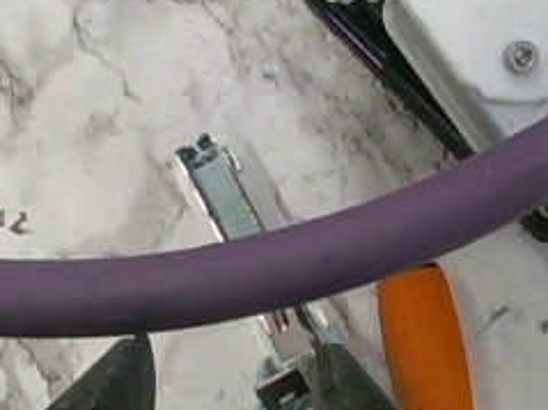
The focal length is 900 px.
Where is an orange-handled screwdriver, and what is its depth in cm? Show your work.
Pixel: (427, 367)
Edge pixels: (391, 370), (465, 355)
Span in pixels = √((465 - 391)² + (370 - 355)²) = 76 px
True span ≈ 2.5 cm
Depth = focal length · true span / span in pixels = 900 · 2.5 / 76 = 29.6 cm
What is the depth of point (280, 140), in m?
0.35
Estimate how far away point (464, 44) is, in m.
0.15
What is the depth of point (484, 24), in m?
0.15
